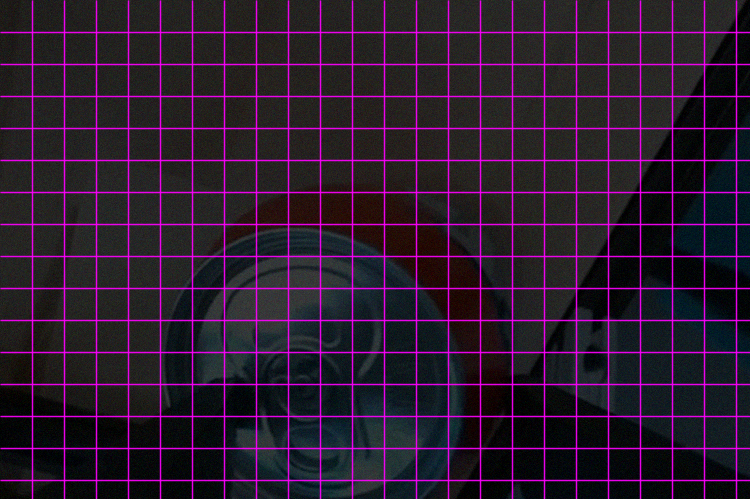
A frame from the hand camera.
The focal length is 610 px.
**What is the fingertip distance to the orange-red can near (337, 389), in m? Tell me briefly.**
roughly 0.01 m

